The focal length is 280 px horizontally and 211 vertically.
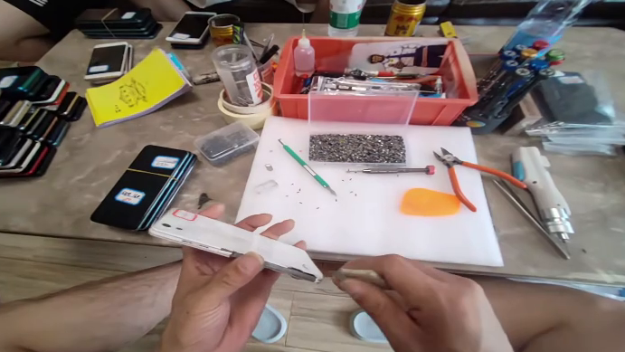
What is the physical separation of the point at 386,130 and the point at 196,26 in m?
0.86

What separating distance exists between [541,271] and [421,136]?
29.9 centimetres

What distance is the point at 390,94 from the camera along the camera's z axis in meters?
0.49

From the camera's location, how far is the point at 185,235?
0.696 feet

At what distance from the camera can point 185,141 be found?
52.3 cm

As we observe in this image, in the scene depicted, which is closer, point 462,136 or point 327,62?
point 462,136

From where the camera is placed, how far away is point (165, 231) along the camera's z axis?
0.21 metres

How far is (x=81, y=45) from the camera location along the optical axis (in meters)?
0.77

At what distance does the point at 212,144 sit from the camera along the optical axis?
496 millimetres

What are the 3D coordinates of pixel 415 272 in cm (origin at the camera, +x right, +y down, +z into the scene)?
(7.6, 9.6, 21.2)

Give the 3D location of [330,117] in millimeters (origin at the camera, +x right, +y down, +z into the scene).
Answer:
(30, -139, 511)

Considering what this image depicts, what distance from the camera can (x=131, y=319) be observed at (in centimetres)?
38.0

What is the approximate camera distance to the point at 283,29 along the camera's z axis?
0.75 meters

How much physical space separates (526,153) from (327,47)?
430 mm

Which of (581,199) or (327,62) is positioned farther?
(327,62)

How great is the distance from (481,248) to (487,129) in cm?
28.2

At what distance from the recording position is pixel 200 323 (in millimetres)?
200

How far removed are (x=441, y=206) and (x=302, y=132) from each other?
0.871 ft

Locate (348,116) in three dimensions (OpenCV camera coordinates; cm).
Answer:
(6.1, -13.7, 50.3)

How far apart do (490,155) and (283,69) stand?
1.337 feet
